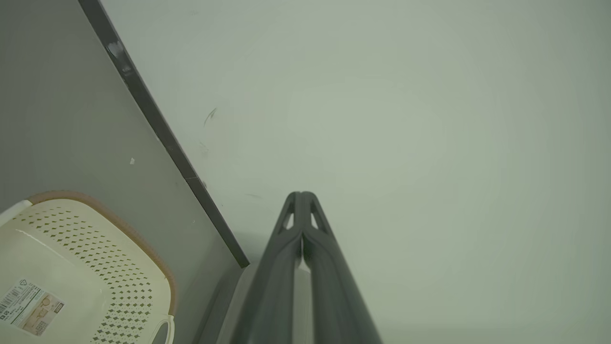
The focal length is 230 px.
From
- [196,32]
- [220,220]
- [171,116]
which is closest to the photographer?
[196,32]

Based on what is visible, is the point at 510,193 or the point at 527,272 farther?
the point at 527,272

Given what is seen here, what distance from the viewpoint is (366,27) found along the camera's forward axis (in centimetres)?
42.3

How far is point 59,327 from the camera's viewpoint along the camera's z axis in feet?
1.053

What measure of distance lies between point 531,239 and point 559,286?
0.870ft

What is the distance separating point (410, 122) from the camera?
1.677 feet

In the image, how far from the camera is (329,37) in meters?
0.440

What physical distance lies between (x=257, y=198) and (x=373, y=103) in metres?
0.421

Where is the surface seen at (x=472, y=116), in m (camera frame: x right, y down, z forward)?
(0.350, -0.104, 0.478)

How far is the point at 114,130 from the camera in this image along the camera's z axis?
475 mm

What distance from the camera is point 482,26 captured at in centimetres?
39.2

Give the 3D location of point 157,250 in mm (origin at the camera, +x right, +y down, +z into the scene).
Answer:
(-355, 203, 541)

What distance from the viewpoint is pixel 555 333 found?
77.8 cm

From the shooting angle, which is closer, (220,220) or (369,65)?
(369,65)

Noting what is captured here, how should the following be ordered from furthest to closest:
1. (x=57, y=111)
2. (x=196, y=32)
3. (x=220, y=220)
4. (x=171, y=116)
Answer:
(x=220, y=220)
(x=171, y=116)
(x=196, y=32)
(x=57, y=111)

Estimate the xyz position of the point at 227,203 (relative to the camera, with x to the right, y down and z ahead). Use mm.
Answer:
(-245, 118, 724)

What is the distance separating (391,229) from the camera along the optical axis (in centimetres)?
67.7

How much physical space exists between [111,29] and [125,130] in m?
0.217

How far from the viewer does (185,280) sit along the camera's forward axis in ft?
2.015

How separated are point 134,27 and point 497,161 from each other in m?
0.851

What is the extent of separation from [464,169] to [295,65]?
45.4 cm

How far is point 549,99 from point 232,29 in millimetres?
643

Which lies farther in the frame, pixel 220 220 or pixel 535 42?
pixel 220 220
